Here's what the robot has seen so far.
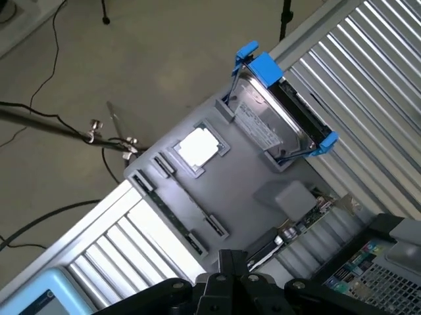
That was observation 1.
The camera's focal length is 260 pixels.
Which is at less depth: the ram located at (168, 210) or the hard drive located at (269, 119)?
the hard drive
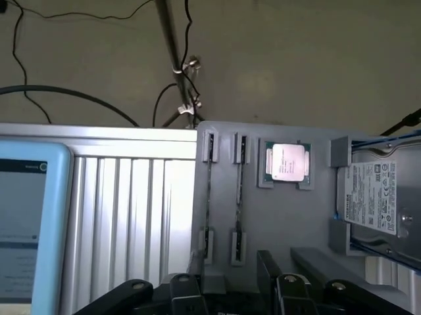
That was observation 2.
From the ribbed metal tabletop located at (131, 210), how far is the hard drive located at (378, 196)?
around 25.9 centimetres
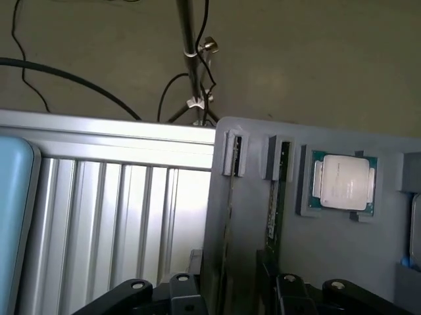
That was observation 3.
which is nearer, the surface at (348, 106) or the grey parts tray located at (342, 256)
the grey parts tray located at (342, 256)
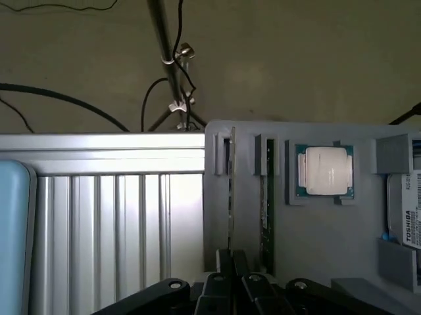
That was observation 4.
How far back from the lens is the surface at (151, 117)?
around 108.1 centimetres
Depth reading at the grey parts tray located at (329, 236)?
around 23.3 centimetres
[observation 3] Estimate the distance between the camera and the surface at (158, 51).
around 110.7 centimetres
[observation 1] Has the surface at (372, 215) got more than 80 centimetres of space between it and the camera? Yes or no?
no
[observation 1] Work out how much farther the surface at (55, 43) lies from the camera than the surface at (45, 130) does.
around 87.0 centimetres
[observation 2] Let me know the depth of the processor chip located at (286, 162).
around 29.4 centimetres
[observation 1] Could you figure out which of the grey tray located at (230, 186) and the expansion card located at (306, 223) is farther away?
the grey tray
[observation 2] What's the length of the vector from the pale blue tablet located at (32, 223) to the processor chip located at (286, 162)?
around 28.3 centimetres
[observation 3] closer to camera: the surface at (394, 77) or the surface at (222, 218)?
the surface at (222, 218)
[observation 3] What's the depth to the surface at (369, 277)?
around 21.4 centimetres
